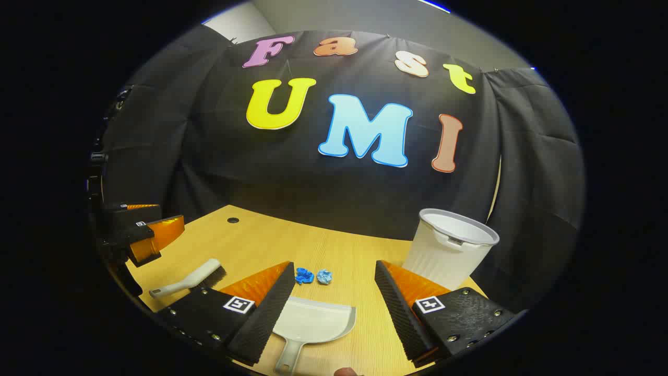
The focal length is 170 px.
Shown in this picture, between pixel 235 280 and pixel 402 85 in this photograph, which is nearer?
pixel 235 280

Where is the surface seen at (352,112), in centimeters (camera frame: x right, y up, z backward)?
(6.7, 36.4, -59.7)

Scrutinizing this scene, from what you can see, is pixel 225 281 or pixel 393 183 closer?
pixel 225 281

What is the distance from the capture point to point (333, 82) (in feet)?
1.839

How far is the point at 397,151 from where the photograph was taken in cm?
63.4

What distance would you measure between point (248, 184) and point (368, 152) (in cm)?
58.0

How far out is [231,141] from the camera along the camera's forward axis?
0.665 meters

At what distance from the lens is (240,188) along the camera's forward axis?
73.9cm

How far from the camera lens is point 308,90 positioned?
22.92 inches

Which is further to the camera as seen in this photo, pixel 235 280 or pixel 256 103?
pixel 256 103

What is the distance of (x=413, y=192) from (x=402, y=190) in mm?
56

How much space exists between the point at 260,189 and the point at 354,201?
0.445 metres

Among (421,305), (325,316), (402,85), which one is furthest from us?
(402,85)

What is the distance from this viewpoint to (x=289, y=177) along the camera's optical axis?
27.90 inches

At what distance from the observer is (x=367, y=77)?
534 mm

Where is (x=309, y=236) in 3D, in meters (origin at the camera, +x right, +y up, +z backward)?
(-0.103, -0.204, -0.646)

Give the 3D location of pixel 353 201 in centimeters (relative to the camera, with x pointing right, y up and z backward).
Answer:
(8.0, -4.5, -72.0)

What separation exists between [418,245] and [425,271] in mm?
73

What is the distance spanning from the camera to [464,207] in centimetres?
68.0

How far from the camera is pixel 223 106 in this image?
602mm

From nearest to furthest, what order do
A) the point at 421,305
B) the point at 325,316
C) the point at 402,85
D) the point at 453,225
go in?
the point at 421,305 < the point at 325,316 < the point at 453,225 < the point at 402,85

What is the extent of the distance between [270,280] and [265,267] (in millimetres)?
383

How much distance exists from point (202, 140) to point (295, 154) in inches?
22.51
